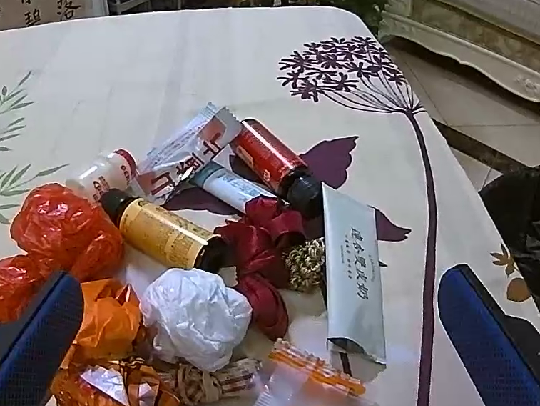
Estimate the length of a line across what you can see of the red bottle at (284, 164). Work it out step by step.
True size ≈ 2.4 cm
Edges: (266, 184), (295, 152)
Size in pixels = √((295 - 266)² + (184 - 152)²) = 43 px
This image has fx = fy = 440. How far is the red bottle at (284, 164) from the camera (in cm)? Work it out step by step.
Depth = focal length · true size / size in pixels = 440 · 2.4 / 43 = 24.6 cm
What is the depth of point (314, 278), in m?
0.19
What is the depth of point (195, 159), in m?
0.24
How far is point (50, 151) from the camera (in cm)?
27.3
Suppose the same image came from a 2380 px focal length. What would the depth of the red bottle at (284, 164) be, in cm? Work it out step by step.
Depth = focal length · true size / size in pixels = 2380 · 2.4 / 43 = 132.8 cm
